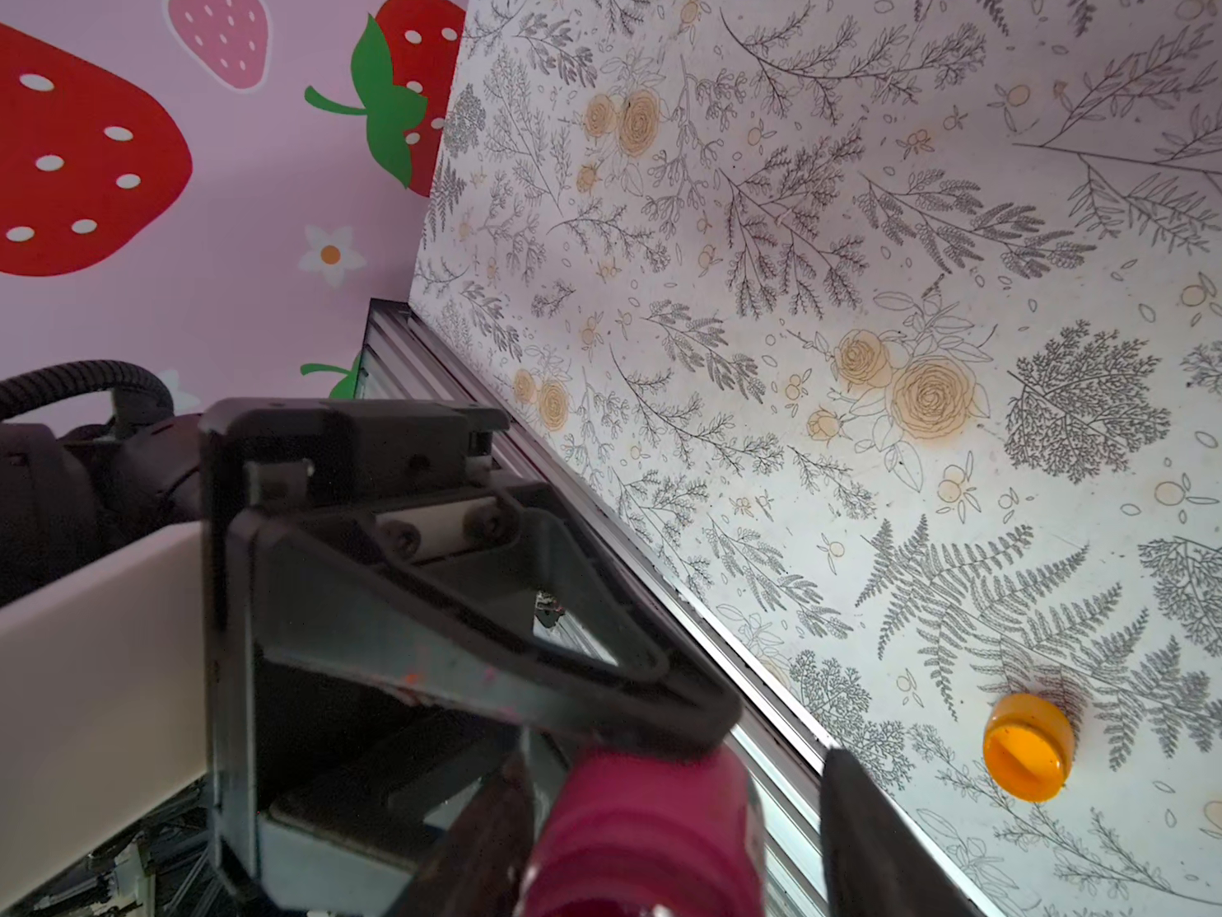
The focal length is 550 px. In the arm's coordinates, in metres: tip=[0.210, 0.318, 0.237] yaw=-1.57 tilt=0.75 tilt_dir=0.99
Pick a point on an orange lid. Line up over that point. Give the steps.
Orange lid: at (1030, 741)
Spot straight below the gripper: (675, 788)
Gap right in the picture ≈ 0.036 m
Gap up in the picture ≈ -0.066 m (measured in the arm's xy plane; from this camera angle, the point appears above the landing spot)
Picture right, in the arm's axes = (cos(yaw), sin(yaw)) = (cos(-1.57), sin(-1.57)) = (0.001, -1.000)
Picture up, in the arm's axes = (-sin(yaw), cos(yaw)) = (1.000, 0.001)
Move = gap right × picture right + gap up × picture up = 0.036 × (0.001, -1.000) + (-0.066) × (1.000, 0.001) = (-0.066, -0.036) m
Target = tip + move = (0.210, 0.318) + (-0.066, -0.036) = (0.144, 0.282) m
Length of the move = √((-0.066)² + (-0.036)²) = 0.075 m
Already lined up (within 0.02 m)? 0.075 ≥ 0.02, so no
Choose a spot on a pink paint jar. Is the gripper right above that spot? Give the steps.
Pink paint jar: at (645, 864)
Spot straight below the gripper: (675, 788)
Gap right in the picture ≈ 0.011 m (measured in the arm's xy plane; from this camera angle, the point appears left of the landing spot)
Gap up in the picture ≈ 0.006 m (measured in the arm's xy plane; from this camera angle, the point appears below the landing spot)
Picture right, in the arm's axes = (cos(yaw), sin(yaw)) = (cos(-1.57), sin(-1.57)) = (0.001, -1.000)
Picture up, in the arm's axes = (-sin(yaw), cos(yaw)) = (1.000, 0.001)
Move = gap right × picture right + gap up × picture up = 0.011 × (0.001, -1.000) + 0.006 × (1.000, 0.001) = (0.006, -0.011) m
Target = tip + move = (0.210, 0.318) + (0.006, -0.011) = (0.216, 0.307) m
Length of the move = √(0.006² + (-0.011)²) = 0.013 m
Lined up (within 0.02 m)? 0.013 < 0.02, so yes
